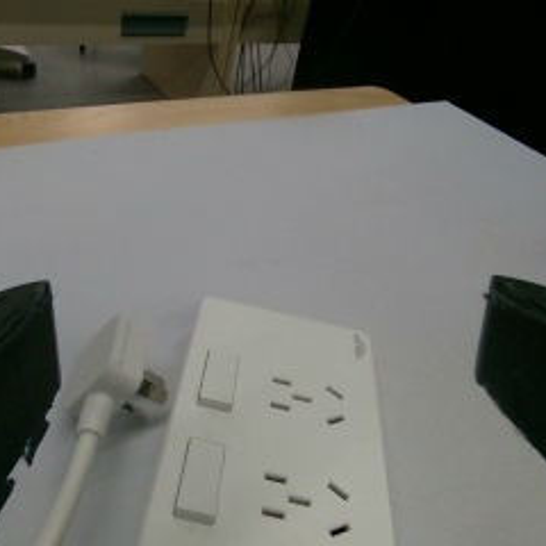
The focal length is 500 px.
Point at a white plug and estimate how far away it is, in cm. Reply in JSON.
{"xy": [110, 381], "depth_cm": 18.6}
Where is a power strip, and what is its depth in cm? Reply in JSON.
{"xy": [271, 476], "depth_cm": 17.8}
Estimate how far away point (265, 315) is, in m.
0.24
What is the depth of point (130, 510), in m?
0.18
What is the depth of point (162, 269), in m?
0.29
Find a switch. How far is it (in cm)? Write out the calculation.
Location: (196, 494)
Edge pixels: (193, 519), (210, 441)
Span in the image = √((210 − 193)² + (519 − 441)²) = 80 px
True span ≈ 2.8 cm
Distance from the camera = focal length × true span ÷ span in the image = 500 × 2.8 ÷ 80 = 17.5 cm
